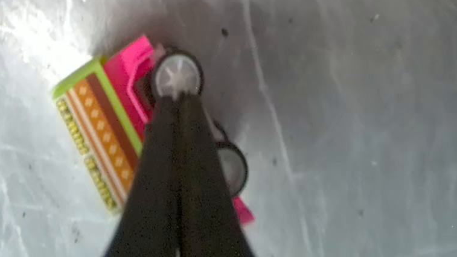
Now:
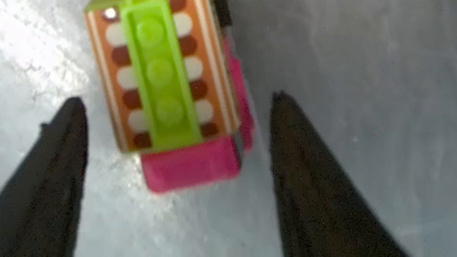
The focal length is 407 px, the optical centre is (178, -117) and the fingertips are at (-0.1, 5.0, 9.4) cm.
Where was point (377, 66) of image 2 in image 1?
[392, 95]
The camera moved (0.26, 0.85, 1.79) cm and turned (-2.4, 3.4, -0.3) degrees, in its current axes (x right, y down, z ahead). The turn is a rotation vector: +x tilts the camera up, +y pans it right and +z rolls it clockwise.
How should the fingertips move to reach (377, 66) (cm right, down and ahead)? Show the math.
Match in image 1: (392, 95)
Lens distortion: small
Corrected for the turn = (392, 95) rotated by (2.4, -3.4, 0.3) degrees = (357, 69)
Shift in x = 357 - 377 = -20 px
Pixels from centre = 357 - 178 = 179 px
Depth = (focal length * move right - pixels from centre * move ahead) / shift = (407 * 0.26 - 179 * 1.79) / (-20) = (105.82 - 320.41) / (-20) = -214.59 / (-20) = 10.7 cm
Right of the camera ≈ 5.3 cm
Down from the camera ≈ 4.5 cm
Offset = (right, down, depth) - fingertips = (5.3, 4.5, 10.7) - (-0.1, 5.0, 9.4) = (5.4, -0.5, 1.3) cm
If I closed now, would that point be between the fingertips? no
